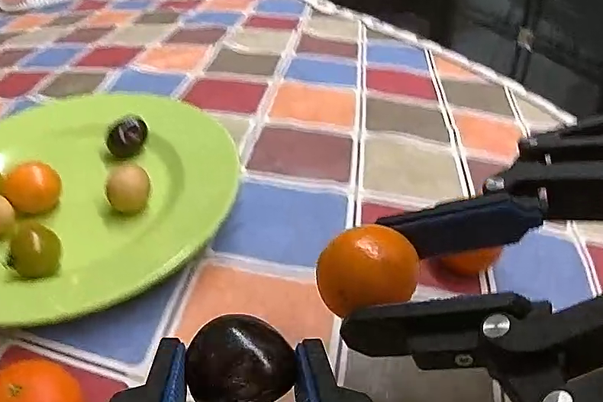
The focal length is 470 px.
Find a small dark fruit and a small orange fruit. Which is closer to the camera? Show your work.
Small dark fruit: pixel (238, 363), depth ≈ 11.3 cm
Small orange fruit: pixel (35, 187), depth ≈ 25.3 cm
Compare the depths: 11.3 < 25.3
Closer: small dark fruit
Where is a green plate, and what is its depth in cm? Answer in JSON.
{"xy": [115, 256], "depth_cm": 23.1}
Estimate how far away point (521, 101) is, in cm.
39.1
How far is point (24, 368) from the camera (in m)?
0.16
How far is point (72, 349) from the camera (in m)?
0.20
